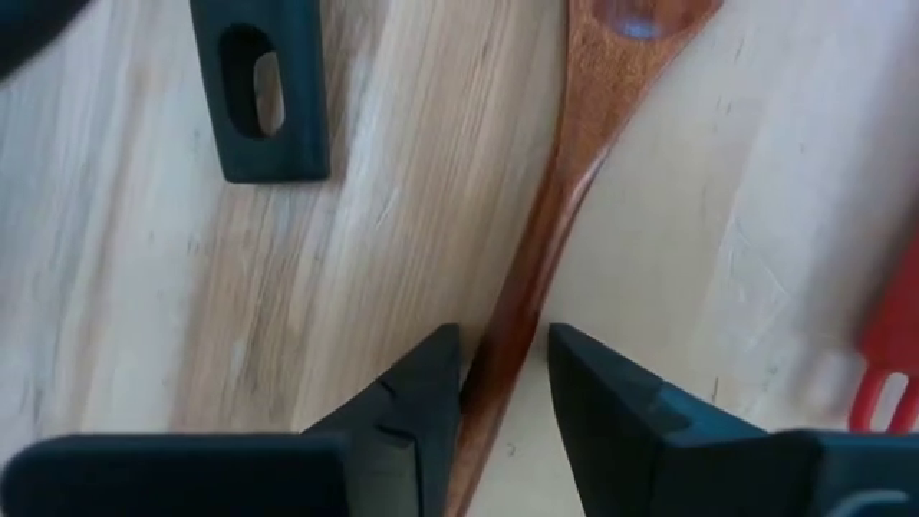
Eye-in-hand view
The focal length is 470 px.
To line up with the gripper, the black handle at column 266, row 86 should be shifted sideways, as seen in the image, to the right.
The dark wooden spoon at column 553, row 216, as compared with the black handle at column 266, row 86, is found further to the right in the image.
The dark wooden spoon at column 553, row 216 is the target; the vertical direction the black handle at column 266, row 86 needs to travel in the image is down.
